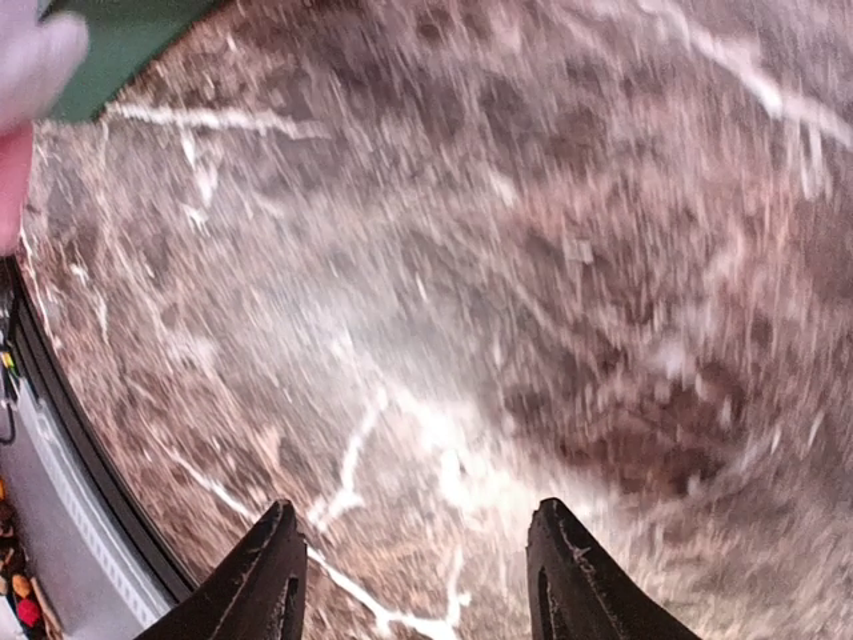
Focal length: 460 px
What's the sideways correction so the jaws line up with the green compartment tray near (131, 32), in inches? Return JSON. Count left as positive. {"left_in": 6.0}
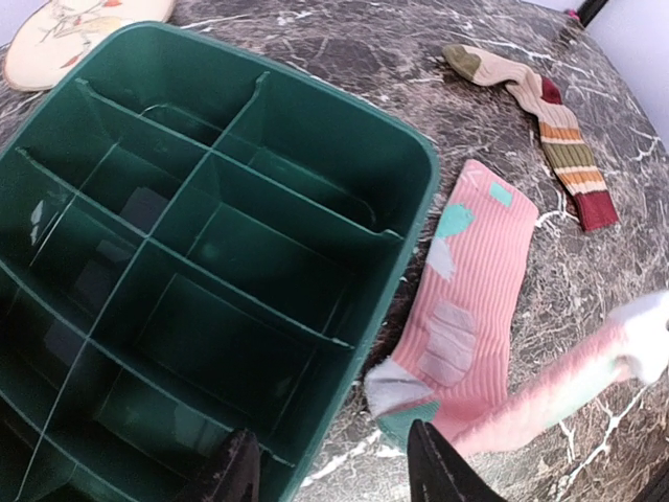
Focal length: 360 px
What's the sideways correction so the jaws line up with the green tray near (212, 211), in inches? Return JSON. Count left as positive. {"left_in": 3.2}
